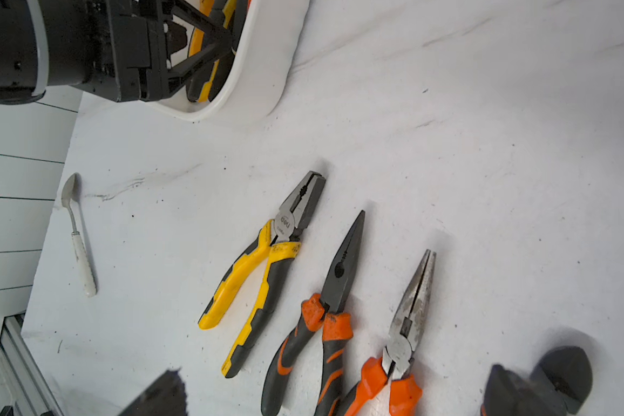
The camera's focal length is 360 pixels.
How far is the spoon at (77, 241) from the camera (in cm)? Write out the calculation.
True size ≈ 16.3 cm
Edges: (68, 177), (86, 294)
Size in the image = √((86 - 68)² + (294 - 177)²) = 118 px
Depth = focal length · true size / size in the image = 360 · 16.3 / 118 = 49.7 cm
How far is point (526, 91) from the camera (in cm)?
21.3
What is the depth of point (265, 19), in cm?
26.1
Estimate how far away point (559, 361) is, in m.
0.183
